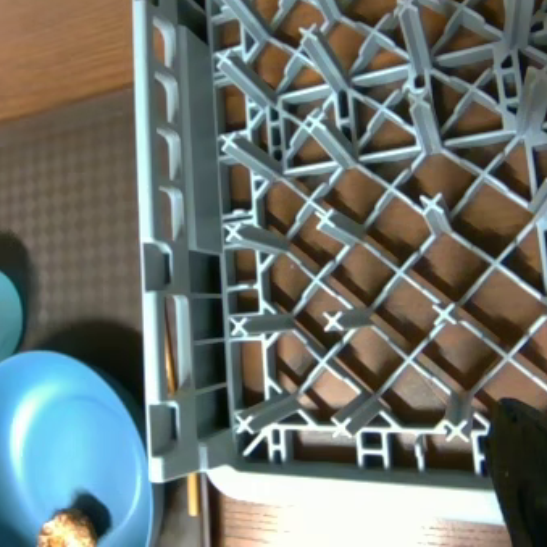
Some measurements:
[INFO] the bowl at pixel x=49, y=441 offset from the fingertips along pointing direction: 27 centimetres
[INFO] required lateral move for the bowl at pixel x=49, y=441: Left
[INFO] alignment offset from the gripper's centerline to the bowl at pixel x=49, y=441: 15 centimetres left; 26 centimetres down
